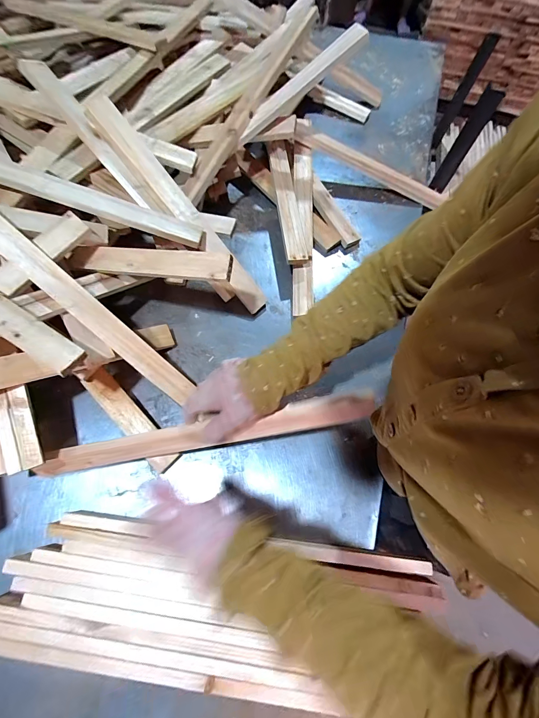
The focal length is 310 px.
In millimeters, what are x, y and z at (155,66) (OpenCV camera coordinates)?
(-263, -676, 695)

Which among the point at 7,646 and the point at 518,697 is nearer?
the point at 518,697

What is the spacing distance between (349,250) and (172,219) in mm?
361

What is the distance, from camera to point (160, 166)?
21.37 inches

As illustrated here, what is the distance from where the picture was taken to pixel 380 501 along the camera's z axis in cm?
48.3

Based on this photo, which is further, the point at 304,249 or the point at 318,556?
the point at 304,249

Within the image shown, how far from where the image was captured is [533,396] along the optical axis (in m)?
0.167

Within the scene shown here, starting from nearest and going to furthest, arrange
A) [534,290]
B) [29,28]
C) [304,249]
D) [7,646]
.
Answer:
[534,290], [7,646], [304,249], [29,28]

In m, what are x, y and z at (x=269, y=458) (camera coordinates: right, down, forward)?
(0.000, 0.158, 0.500)

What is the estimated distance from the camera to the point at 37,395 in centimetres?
52.1

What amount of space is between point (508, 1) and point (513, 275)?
2.068m

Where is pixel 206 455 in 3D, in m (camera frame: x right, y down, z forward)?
(-0.098, 0.149, 0.491)

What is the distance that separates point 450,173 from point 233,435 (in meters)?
1.016

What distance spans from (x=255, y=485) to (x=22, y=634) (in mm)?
321

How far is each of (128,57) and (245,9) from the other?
0.393 metres

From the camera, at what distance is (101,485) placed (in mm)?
477

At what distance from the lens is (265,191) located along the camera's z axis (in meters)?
0.699

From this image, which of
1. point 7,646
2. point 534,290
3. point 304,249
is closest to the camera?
point 534,290

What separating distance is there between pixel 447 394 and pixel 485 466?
0.048m

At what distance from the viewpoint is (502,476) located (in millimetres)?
177

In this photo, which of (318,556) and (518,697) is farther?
(318,556)

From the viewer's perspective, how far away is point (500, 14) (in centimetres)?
134.7

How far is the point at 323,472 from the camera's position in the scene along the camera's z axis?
1.626 feet
